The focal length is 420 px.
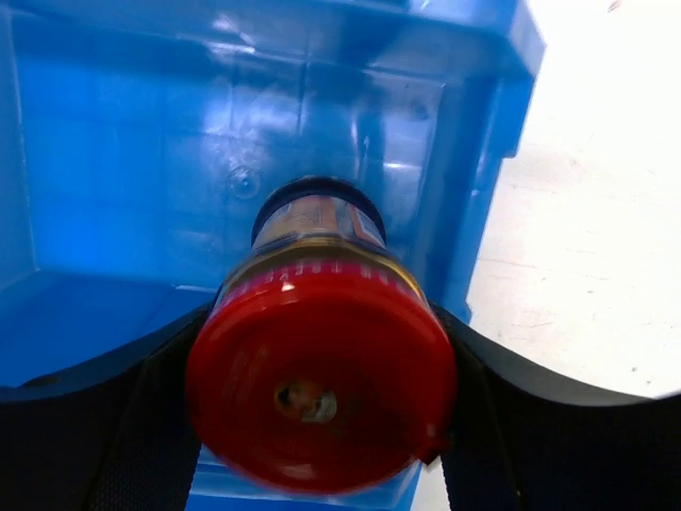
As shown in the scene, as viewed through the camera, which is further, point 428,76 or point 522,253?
point 522,253

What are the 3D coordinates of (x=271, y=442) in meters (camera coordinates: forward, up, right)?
(0.099, -0.043, -0.016)

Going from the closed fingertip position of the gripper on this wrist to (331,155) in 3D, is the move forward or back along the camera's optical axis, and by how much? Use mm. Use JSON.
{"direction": "forward", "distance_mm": 62}

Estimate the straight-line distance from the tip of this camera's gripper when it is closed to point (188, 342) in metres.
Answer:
0.052

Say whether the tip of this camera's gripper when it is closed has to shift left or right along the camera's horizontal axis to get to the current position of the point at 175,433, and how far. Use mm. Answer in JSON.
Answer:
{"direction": "left", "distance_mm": 35}

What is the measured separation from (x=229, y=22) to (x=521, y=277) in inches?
7.79

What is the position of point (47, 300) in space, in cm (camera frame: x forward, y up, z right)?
(21.1, -2.0, -15.1)

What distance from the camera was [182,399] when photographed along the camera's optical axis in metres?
0.108

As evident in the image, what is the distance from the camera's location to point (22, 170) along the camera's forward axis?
0.674 feet

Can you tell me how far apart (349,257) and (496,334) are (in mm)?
189

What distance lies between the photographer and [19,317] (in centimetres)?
20.0

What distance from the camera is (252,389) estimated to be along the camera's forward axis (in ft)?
0.306

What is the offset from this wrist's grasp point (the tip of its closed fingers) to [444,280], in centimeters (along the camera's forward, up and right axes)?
(4.1, 0.8, 5.4)

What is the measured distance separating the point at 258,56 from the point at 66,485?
18.3 centimetres

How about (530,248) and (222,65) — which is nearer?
(222,65)

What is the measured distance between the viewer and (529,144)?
21.6 cm

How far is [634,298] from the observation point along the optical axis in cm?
24.9

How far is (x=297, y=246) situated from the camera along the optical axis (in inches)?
4.02

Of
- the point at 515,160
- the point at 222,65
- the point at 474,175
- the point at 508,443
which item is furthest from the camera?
the point at 515,160

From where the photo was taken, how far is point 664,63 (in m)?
0.205

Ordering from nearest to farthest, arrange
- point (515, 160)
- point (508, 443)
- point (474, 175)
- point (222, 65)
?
point (508, 443) → point (474, 175) → point (222, 65) → point (515, 160)

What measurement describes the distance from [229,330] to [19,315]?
17.4 cm

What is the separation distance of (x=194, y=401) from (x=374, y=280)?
0.161 ft

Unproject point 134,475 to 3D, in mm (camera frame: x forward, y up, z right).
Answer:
(84, -43, -42)

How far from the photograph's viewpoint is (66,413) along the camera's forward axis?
0.063 meters

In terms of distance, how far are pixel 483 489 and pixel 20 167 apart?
0.241 m

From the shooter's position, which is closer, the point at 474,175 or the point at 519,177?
the point at 474,175
